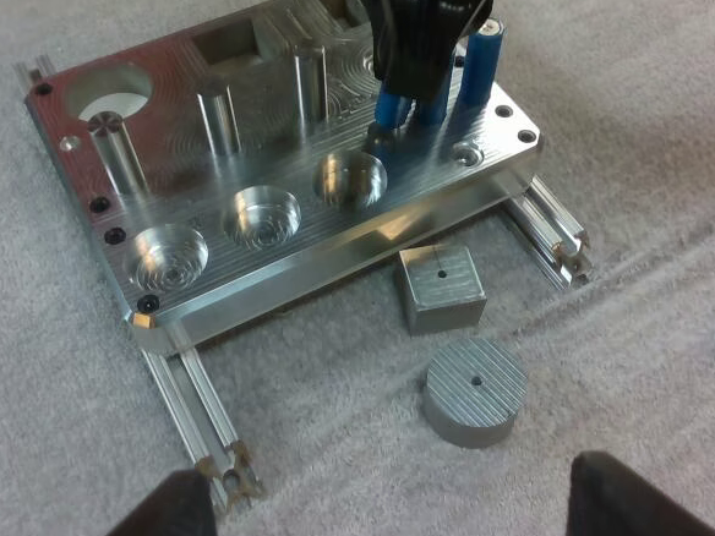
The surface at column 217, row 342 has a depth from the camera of forty-one centimetres.
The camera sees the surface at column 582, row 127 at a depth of fifty centimetres.
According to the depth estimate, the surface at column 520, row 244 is forty-five centimetres from the camera.
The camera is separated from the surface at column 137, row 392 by thirty-nine centimetres.
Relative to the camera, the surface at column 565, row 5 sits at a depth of fifty-six centimetres.
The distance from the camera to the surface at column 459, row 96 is forty-three centimetres.
